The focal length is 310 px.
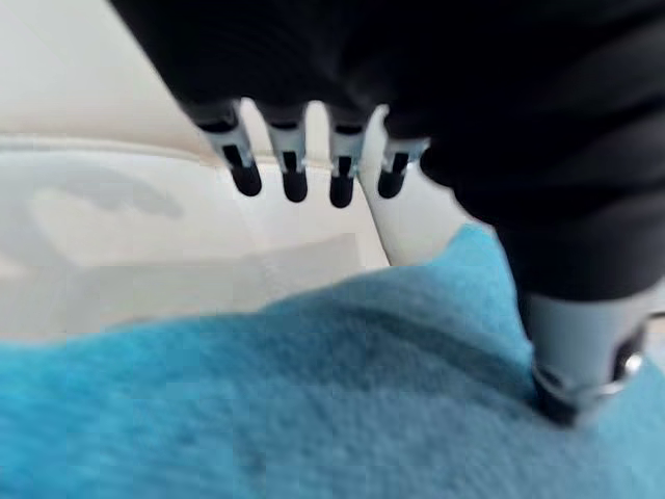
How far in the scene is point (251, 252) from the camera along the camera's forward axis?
9.97 inches

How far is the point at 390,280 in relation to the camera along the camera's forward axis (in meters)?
0.128

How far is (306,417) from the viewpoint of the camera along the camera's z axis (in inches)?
3.22

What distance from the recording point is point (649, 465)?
4.03 inches

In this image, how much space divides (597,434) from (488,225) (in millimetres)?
84

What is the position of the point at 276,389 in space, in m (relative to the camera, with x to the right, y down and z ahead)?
(-0.017, 0.035, 0.085)

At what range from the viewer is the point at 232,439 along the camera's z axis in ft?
0.245

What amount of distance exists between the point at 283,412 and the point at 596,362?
81 mm

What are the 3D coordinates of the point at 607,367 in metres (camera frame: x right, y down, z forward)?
(0.068, 0.027, 0.079)

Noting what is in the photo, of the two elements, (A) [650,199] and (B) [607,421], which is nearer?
(A) [650,199]

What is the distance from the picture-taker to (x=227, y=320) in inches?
4.23

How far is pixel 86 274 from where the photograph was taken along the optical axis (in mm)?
159

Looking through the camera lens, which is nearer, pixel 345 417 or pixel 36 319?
pixel 345 417

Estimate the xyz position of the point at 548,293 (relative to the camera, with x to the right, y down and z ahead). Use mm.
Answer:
(48, 8, 72)

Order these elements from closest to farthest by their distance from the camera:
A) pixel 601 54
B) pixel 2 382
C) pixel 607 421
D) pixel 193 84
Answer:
1. pixel 601 54
2. pixel 193 84
3. pixel 2 382
4. pixel 607 421

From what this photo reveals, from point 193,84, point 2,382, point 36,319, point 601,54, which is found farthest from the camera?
point 36,319

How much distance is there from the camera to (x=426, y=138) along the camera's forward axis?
0.070 metres

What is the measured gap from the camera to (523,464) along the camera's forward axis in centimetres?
8.6

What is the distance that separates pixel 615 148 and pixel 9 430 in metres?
0.130

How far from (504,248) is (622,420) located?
91 millimetres

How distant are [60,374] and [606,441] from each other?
0.523ft

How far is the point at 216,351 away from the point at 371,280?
0.219 feet
